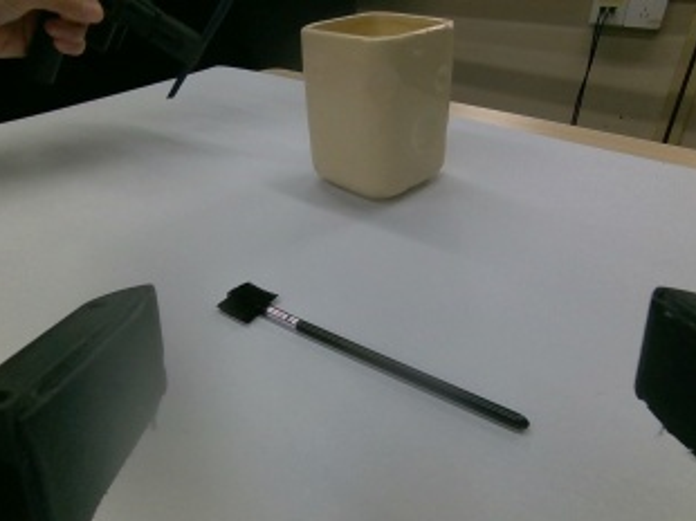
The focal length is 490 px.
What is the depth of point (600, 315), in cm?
24.8
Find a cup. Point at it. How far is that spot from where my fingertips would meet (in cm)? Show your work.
Where the fingertips would meet: at (392, 296), depth ≈ 11.2 cm
Cup: at (376, 55), depth ≈ 28.9 cm
Ahead = object depth - fingertip depth = 28.9 - 11.2 = 17.7 cm
Right of the fingertips ≈ 0.4 cm
Down from the fingertips ≈ -13.3 cm
Straight-line distance = √(ahead² + right² + down²) = √(17.7² + 0.4² + (-13.3)²) = 22.1 cm
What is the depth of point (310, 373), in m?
0.223
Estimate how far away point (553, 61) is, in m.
1.410
